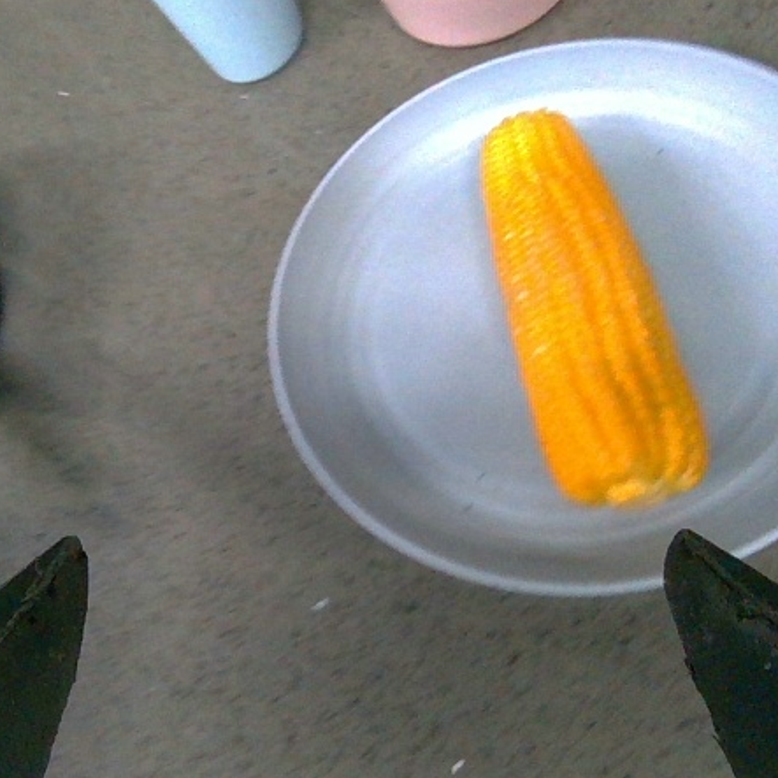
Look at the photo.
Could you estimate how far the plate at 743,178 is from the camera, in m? 0.260 meters from the camera.
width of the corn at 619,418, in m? The corn at 619,418: about 0.048 meters.
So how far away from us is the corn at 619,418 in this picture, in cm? Roughly 21.1 centimeters from the viewpoint.
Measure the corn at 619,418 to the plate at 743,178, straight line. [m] 0.122 meters
